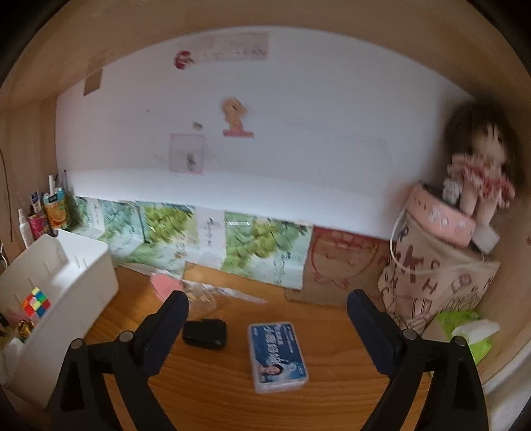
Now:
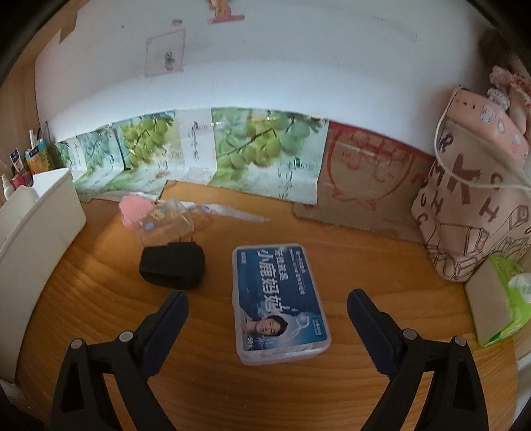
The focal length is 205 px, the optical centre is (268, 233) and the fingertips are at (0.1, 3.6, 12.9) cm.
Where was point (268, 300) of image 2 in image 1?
[272, 356]
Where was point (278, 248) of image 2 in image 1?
[276, 325]
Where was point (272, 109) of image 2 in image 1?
[271, 218]
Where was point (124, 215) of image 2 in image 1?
[158, 291]
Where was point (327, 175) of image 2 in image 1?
[310, 264]
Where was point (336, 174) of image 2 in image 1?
[317, 263]
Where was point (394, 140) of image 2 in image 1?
[362, 235]
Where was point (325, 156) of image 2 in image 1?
[309, 251]
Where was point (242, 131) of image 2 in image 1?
[248, 231]
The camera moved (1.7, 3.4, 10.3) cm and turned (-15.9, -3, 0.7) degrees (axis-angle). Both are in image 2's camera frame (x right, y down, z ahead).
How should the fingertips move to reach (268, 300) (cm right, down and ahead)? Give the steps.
In image 1: (272, 356)
Lens distortion: noticeable, but triangulation still works here
Without the rotation = (272, 356) rotated by (15.9, 3, -0.7) degrees = (283, 288)
Shift in x = 283 - 268 = 15 px
Pixels from centre = 283 - 268 = 15 px
Depth = (focal length × move right - pixels from centre × move ahead) / shift = (205 × 1.7 - 15 × 10.3) / 15 = (348.5 - 154.5) / 15 = 194 / 15 = 12.9 cm
Right of the camera ≈ 0.0 cm
Down from the camera ≈ 4.4 cm
From the fingertips = (right, down, depth) - fingertips = (0.0, 4.4, 12.9) - (0.1, 3.6, 12.9) = (-0.1, 0.8, 0.0) cm
Between the fingers? yes
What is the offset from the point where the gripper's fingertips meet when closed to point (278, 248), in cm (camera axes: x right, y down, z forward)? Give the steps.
In image 1: (276, 325)
Lens distortion: too large to triangulate
Depth ≈ 16.1 cm
Right of the camera = (x - centre x) × depth / focal length = (278 - 268) × 16.1 / 205 = 0.8 cm
Down from the camera = (y - centre y) × depth / focal length = (248 - 233) × 16.1 / 205 = 1.2 cm
From the fingertips = (right, down, depth) - fingertips = (0.8, 1.2, 16.1) - (0.1, 3.6, 12.9) = (0.7, -2.4, 3.2) cm
Between the fingers? no
